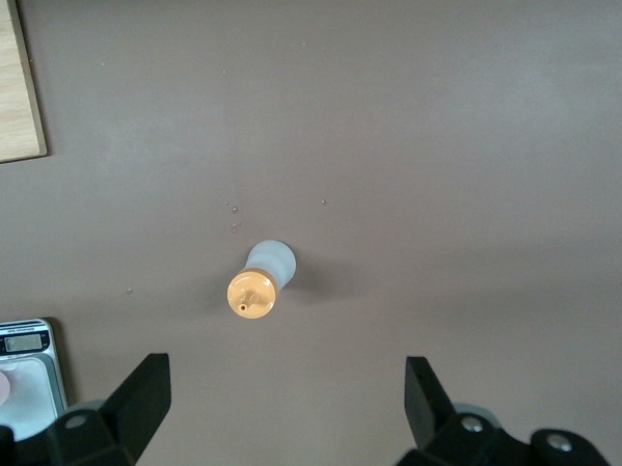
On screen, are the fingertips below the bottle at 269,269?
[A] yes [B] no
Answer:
A
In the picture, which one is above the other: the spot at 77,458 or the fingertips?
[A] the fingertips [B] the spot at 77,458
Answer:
A
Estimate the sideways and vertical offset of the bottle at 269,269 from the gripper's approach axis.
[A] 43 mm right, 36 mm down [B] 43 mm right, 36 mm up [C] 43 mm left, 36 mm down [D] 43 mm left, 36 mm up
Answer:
C
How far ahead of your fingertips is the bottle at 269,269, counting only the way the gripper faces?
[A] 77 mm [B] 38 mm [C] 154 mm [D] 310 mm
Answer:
D
